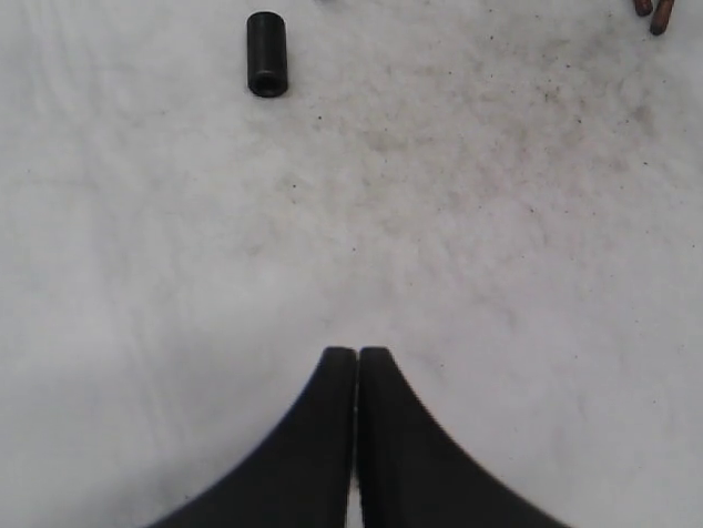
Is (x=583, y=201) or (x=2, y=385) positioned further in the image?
(x=583, y=201)

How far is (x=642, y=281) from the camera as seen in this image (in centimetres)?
28.6

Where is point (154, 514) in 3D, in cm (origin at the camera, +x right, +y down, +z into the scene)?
(-6.2, 7.9, 17.8)

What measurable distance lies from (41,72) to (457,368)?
20.5 cm

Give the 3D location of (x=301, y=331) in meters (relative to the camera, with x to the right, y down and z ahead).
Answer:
(-0.020, 0.026, 0.214)

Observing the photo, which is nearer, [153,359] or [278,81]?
[153,359]

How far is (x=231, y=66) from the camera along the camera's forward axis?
0.245 meters

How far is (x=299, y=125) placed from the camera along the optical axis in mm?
247

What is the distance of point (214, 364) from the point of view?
0.654 ft

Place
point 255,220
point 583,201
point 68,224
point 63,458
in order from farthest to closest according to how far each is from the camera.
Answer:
point 583,201
point 255,220
point 68,224
point 63,458

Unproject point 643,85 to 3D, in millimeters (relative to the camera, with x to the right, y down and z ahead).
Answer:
(184, -113, 344)

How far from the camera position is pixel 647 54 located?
358 mm

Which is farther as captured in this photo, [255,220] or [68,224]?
[255,220]

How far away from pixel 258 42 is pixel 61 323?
140 mm

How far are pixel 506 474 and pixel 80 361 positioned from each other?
0.541 ft

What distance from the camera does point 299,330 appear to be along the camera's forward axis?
21.4cm

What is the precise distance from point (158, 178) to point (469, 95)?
16.8 centimetres

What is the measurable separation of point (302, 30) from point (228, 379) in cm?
17.2

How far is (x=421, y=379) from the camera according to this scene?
22.5 centimetres

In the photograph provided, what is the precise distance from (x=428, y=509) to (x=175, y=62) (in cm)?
22.4

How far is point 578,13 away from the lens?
34.8 centimetres

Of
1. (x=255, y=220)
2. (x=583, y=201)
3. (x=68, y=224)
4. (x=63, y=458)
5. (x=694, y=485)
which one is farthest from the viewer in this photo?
(x=583, y=201)

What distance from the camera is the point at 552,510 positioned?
8.86 inches
